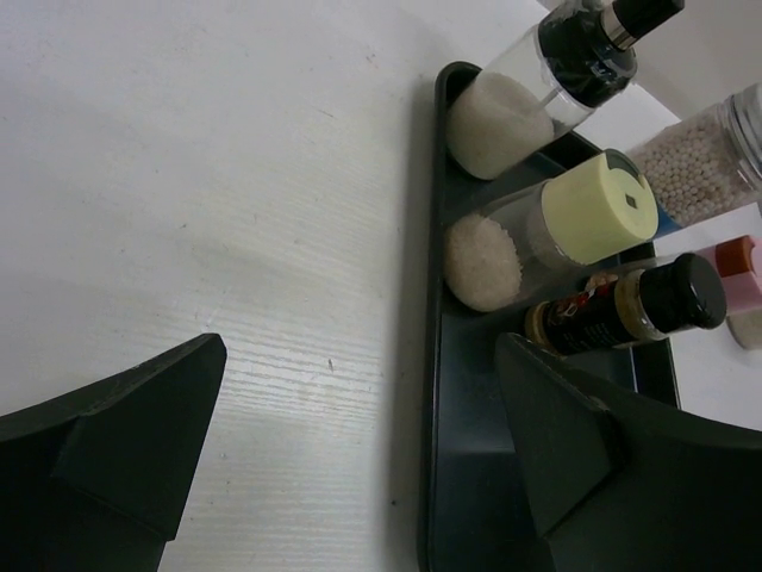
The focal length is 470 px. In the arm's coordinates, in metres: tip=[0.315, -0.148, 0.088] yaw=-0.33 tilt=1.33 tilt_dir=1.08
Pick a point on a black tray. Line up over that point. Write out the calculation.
Black tray: at (474, 517)
Spot straight below the gripper: (268, 384)
Gap right in the image: about 0.120 m
Gap up in the image: about -0.057 m
Image right, in the arm's axes = (cos(yaw), sin(yaw)) = (cos(-0.33), sin(-0.33)) = (0.946, -0.324)
Image up, in the arm's axes = (-sin(yaw), cos(yaw)) = (0.324, 0.946)
Move = gap right * image right + gap up * image up = 0.120 * (0.946, -0.324) + (-0.057) * (0.324, 0.946) = (0.095, -0.093) m
New position = tip + move = (0.315, -0.148) + (0.095, -0.093) = (0.410, -0.241) m
Distance to move = sqrt(0.095^2 + (-0.093)^2) = 0.133 m
Already lined up (within 0.02 m)? 0.133 >= 0.02, so no
